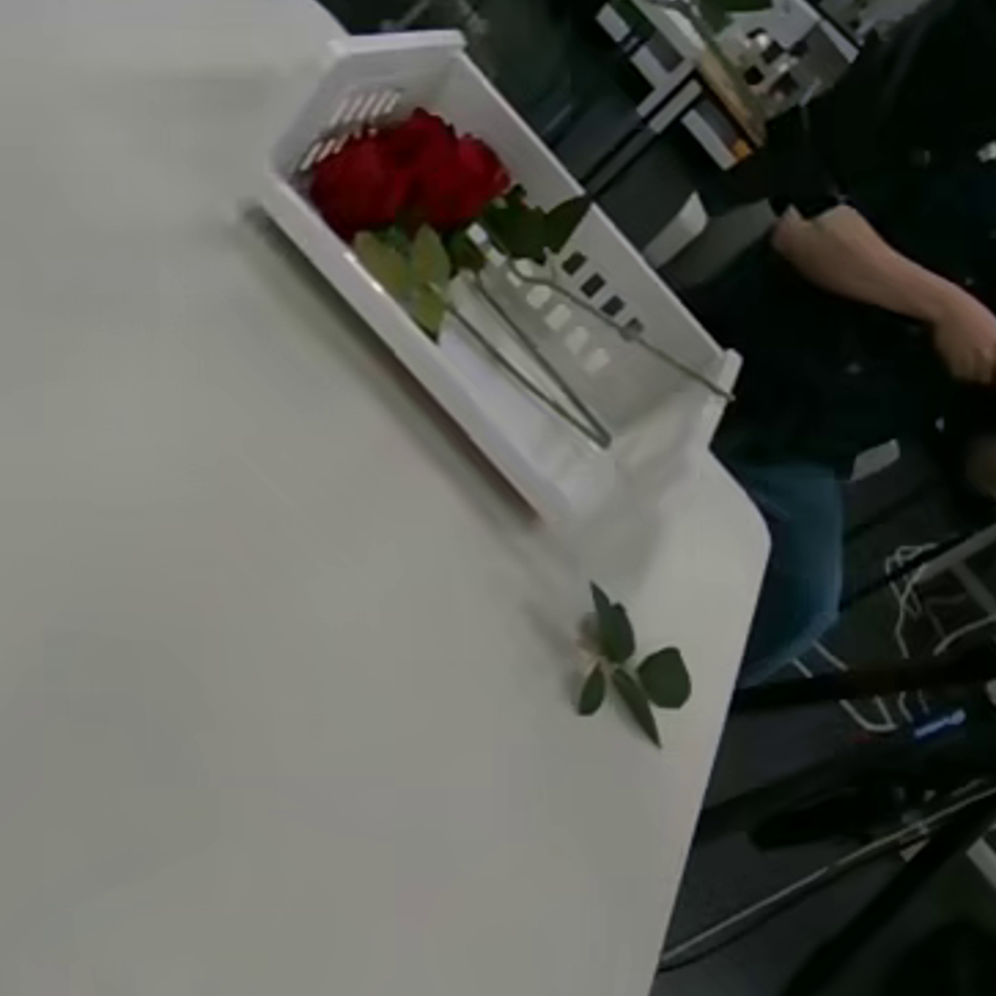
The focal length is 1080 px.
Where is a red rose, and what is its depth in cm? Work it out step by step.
Pixel: (352, 187)
Endpoints: (332, 151), (388, 223)
Size in pixels = sqrt((388 - 332)^2 + (223 - 151)^2) = 91 px
Actual size: about 6.4 cm
Depth = focal length * actual size / size in pixels = 1080 * 6.4 / 91 = 76.0 cm
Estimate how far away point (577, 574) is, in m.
0.78
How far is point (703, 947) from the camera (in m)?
1.45
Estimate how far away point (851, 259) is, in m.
1.29
